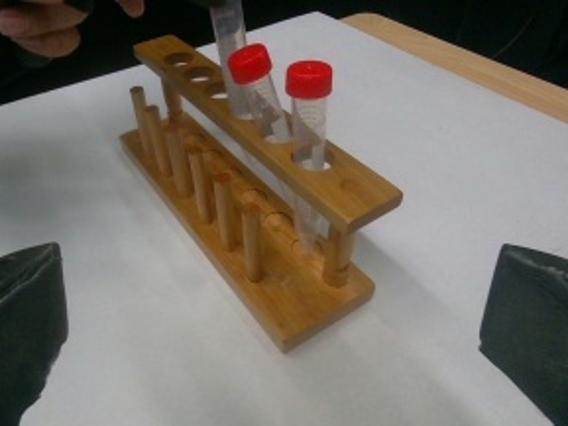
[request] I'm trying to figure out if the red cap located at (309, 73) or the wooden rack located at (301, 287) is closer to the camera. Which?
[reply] The red cap.
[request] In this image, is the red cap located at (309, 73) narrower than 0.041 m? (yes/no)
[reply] Yes.
